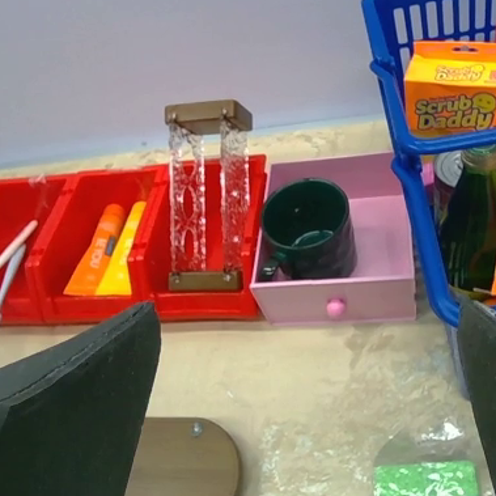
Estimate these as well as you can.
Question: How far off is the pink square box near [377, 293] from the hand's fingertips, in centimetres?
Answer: 32.9 centimetres

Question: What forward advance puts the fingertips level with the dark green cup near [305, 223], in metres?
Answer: 0.295 metres

